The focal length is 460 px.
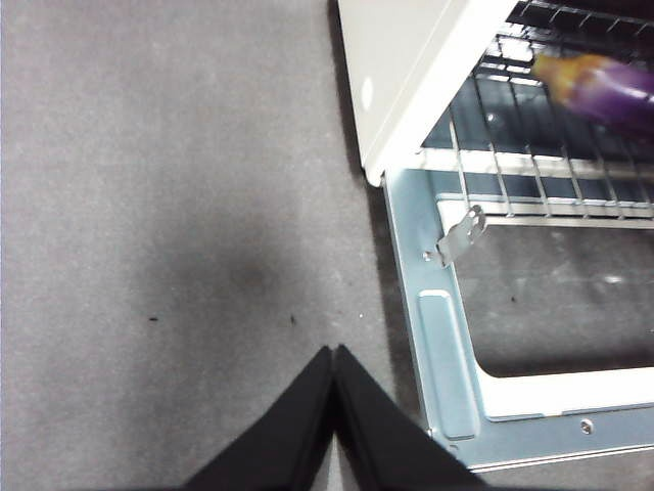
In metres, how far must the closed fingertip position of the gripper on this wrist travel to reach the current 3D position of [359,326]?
0.151

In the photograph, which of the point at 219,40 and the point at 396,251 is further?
the point at 219,40

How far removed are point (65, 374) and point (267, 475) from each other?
7.79 inches

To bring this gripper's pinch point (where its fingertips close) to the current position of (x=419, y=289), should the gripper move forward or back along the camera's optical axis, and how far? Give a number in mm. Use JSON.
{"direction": "forward", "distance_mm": 121}

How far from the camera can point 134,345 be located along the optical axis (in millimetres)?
238

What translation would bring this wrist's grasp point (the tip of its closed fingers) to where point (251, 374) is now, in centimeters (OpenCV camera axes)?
(-4.5, 3.8, 12.2)

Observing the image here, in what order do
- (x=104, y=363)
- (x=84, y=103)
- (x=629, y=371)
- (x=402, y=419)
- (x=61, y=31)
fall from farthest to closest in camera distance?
(x=61, y=31) → (x=84, y=103) → (x=629, y=371) → (x=104, y=363) → (x=402, y=419)

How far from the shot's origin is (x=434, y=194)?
275 mm

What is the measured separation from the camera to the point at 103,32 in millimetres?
319

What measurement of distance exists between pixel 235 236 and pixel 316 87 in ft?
0.455

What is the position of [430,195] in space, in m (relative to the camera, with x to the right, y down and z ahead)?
(0.057, -0.030, 0.274)

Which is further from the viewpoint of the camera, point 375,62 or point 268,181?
point 268,181

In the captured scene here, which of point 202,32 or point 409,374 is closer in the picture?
point 409,374

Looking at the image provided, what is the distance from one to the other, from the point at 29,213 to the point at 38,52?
119mm

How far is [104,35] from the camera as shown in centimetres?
31.8

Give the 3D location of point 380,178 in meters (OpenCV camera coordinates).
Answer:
(0.028, -0.042, 0.286)

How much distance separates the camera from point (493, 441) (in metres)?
0.217

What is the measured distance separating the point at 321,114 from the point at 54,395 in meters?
0.236

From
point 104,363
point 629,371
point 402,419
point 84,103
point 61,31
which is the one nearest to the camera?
point 402,419

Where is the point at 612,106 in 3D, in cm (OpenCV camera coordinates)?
(18.1, -9.0, 30.3)

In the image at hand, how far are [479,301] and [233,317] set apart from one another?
0.156 meters

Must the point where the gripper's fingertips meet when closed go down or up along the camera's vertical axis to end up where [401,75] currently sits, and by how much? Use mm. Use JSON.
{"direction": "up", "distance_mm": 114}

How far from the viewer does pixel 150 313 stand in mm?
246

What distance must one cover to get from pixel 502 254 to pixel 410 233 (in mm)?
98

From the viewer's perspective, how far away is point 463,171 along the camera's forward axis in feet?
0.952

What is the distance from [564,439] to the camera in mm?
226

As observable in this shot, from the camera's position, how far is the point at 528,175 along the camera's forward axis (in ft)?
0.994
